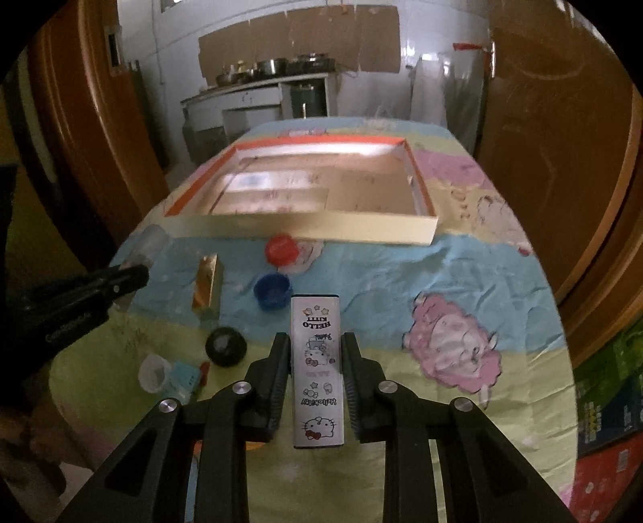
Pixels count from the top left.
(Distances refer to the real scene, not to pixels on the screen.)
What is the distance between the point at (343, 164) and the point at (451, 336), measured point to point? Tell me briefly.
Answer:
roughly 11.3 in
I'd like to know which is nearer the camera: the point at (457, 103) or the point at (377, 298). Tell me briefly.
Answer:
the point at (377, 298)
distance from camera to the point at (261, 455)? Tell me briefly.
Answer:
I'd say 4.7 in.
